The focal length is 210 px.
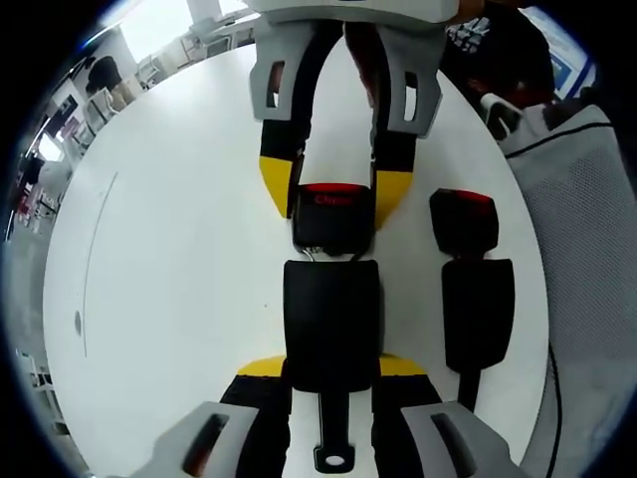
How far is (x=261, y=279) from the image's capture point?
136 millimetres

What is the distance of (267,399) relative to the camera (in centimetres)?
6.1

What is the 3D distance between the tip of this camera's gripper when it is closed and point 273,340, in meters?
0.04

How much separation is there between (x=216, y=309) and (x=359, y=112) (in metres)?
0.22

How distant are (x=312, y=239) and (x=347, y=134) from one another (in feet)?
0.38

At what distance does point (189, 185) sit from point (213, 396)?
0.18 metres

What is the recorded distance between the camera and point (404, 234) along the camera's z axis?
0.470 ft

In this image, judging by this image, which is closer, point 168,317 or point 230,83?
point 168,317

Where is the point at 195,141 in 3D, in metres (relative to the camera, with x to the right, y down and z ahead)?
(-0.146, -0.123, 0.176)

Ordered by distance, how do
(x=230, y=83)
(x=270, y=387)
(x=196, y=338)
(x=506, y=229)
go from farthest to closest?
(x=230, y=83), (x=506, y=229), (x=196, y=338), (x=270, y=387)

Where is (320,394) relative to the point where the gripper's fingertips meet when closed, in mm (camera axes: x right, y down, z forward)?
(-7, 19, -19)

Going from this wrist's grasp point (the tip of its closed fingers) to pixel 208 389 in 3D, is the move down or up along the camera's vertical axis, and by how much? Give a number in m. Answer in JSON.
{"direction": "down", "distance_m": 0.042}

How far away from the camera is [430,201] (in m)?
0.15

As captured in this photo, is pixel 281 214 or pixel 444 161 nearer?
pixel 281 214

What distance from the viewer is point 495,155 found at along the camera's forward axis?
17.1cm

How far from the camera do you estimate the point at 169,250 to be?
142mm

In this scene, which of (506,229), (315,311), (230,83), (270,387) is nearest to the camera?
(270,387)

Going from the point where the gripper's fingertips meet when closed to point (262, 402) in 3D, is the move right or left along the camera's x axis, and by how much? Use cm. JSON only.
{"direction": "left", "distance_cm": 2.7}

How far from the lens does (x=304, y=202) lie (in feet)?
0.41

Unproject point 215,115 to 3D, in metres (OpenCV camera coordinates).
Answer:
(-0.136, -0.167, 0.189)

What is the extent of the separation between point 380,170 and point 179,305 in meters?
0.17

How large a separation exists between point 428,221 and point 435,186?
36mm

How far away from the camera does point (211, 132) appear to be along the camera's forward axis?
0.586ft

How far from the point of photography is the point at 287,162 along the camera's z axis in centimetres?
11.0

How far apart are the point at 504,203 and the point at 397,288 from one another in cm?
15.2

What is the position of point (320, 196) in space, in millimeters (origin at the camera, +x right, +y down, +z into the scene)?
(-4, -34, 124)

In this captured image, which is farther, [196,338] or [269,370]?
[196,338]
